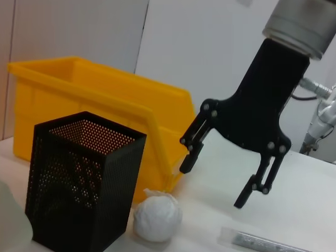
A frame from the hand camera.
**Question:** Which lies at the greater depth: point [154, 82] or the pen holder at [81, 184]?
**Answer:** Probably point [154, 82].

**Question:** Now find how far the pen holder at [81, 184] is from point [18, 157]. In cm, please.
**Answer:** About 21.5 centimeters, straight-line.

**Question:** Estimate the distance between the camera and point [319, 77]. In cm, please.
**Answer:** I'd say 78.1 centimeters.

